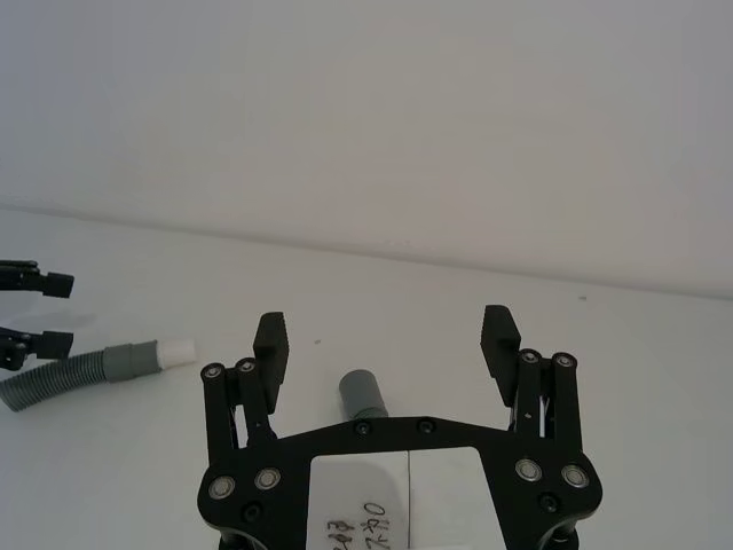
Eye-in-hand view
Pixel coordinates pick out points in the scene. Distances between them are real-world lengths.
- How far do you reckon the spot at pixel <28, 189> is from the spot at pixel <61, 212>?
- Measured in 3D, the distance from the spot at pixel <28, 189> to the spot at pixel <61, 212> is 1.8in.
- Kindly provide the distance between the spot at pixel <489, 248> and the spot at pixel <652, 23>.
- Straight-line distance, the spot at pixel <489, 248> to the spot at pixel <652, 23>: 8.9in.
- what is distance of the spot at pixel <489, 248> to the camera
- Looking through the camera, the spot at pixel <489, 248> is about 18.4in away.
- Where along the depth axis is the spot at pixel <61, 212>, counting from the camera?
- Relative to the camera, the spot at pixel <61, 212> sits at a depth of 21.3in.
